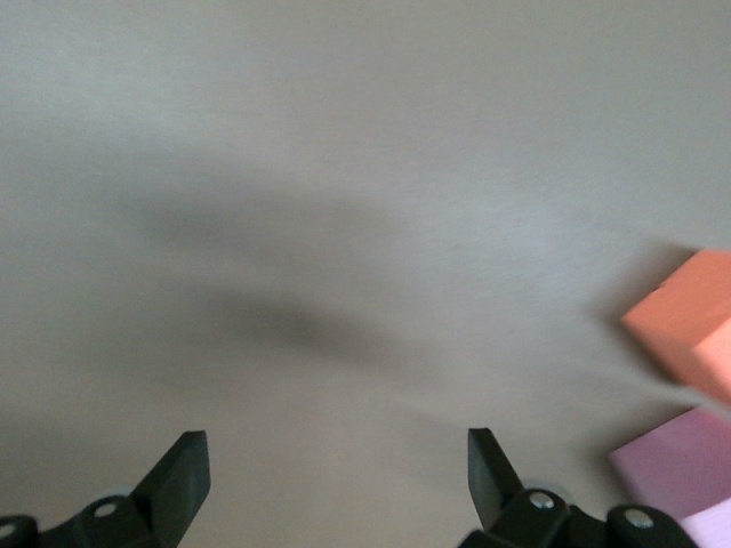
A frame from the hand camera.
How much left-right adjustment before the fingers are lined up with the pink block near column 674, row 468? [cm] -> Measured sideways from the fingers, the position of the pink block near column 674, row 468 is 18 cm right.
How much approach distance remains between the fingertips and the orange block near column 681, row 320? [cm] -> Only counting the approach direction, the orange block near column 681, row 320 is forward of the fingertip plane by 6 cm.
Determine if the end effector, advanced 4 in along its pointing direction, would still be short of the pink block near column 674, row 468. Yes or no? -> No.
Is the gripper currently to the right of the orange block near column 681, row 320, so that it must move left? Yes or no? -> No.
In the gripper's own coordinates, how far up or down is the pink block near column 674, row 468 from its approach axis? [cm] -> In the gripper's own frame, the vertical correction needed to align with the pink block near column 674, row 468 is 5 cm down.
